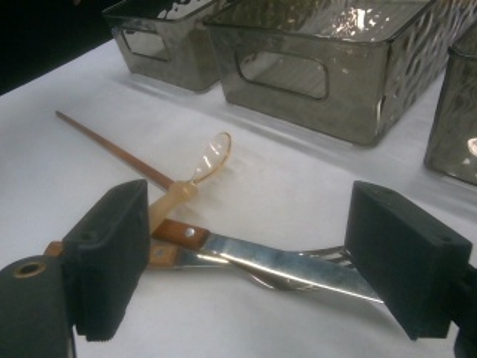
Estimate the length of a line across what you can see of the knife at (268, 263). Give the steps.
Real size ≈ 1.3 cm
Endpoints: (266, 272), (272, 249)
Size in the image = sqrt((272 - 266)^2 + (272 - 249)^2) = 24 px
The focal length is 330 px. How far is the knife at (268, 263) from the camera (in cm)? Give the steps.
Distance from the camera = focal length * real size / size in the image = 330 * 1.3 / 24 = 17.9 cm
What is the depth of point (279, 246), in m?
0.190
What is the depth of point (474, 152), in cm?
17.1
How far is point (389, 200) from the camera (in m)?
0.084
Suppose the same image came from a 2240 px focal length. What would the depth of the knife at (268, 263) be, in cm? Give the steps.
Distance from the camera = focal length * real size / size in the image = 2240 * 1.3 / 24 = 121.3 cm
